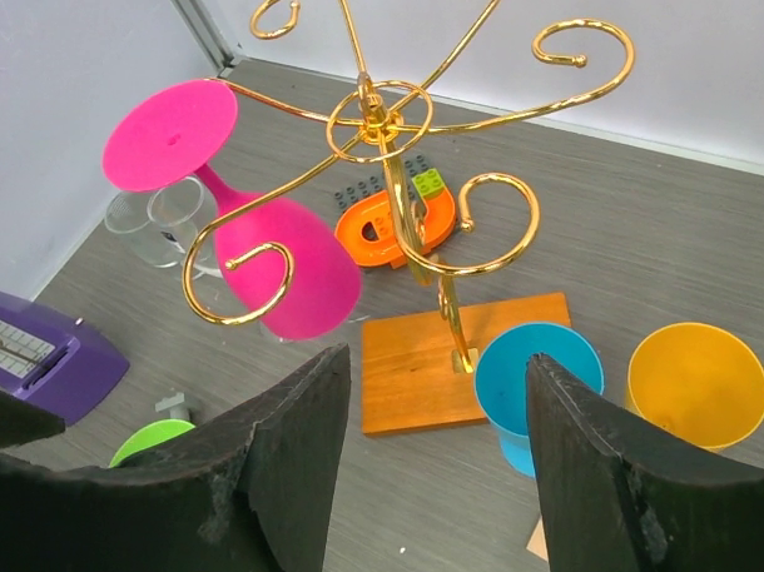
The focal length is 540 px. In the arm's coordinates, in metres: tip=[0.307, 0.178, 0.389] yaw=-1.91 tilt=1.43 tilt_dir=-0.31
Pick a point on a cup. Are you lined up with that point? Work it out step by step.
Cup: pixel (696, 387)
Spot straight below the gripper: (517, 542)
Error right in the image ≈ 0.147 m
Error up in the image ≈ 0.092 m
Image right, in the arm's axes = (cos(yaw), sin(yaw)) = (cos(-1.91), sin(-1.91)) = (-0.333, -0.943)
Image up, in the arm's axes = (-sin(yaw), cos(yaw)) = (0.943, -0.333)
Move = error right · image right + error up · image up = 0.147 · (-0.333, -0.943) + 0.092 · (0.943, -0.333) = (0.038, -0.169) m
Goal = tip + move = (0.307, 0.178) + (0.038, -0.169) = (0.345, 0.009) m
Length of the move = √(0.038² + (-0.169)²) = 0.173 m
Lined up (within 0.02 m)? 0.173 ≥ 0.02, so no
